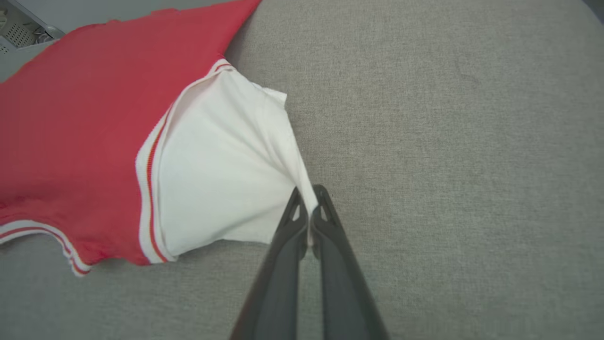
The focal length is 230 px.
depth check: the point at (461, 73) vs the point at (130, 238), which is farther
point at (461, 73)

How far away does the point at (554, 55) sit from the point where this was shot (centimetres)? Leave out the unit.
18.7

The point at (331, 161) — depth (centimetres)? Leave out the unit.
17.6

Need depth of the point at (461, 153) from the camera. Report lengths in centimetres. Leave out the unit.
16.5

how about the point at (482, 124), is it farther than 40cm from the camera
Return a boolean.
False

